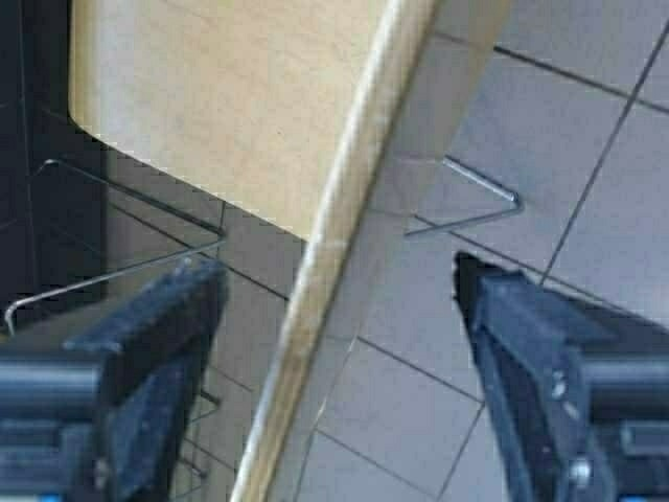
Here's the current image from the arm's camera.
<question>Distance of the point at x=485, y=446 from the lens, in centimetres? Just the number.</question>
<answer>111.5</answer>
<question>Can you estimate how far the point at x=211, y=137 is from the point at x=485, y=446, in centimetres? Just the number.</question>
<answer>76.8</answer>
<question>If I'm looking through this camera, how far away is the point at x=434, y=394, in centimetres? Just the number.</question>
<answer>110.9</answer>
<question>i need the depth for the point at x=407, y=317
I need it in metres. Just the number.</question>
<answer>1.057</answer>
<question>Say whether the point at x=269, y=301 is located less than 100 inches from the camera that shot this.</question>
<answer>yes</answer>
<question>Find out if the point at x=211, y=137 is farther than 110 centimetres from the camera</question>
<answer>no</answer>
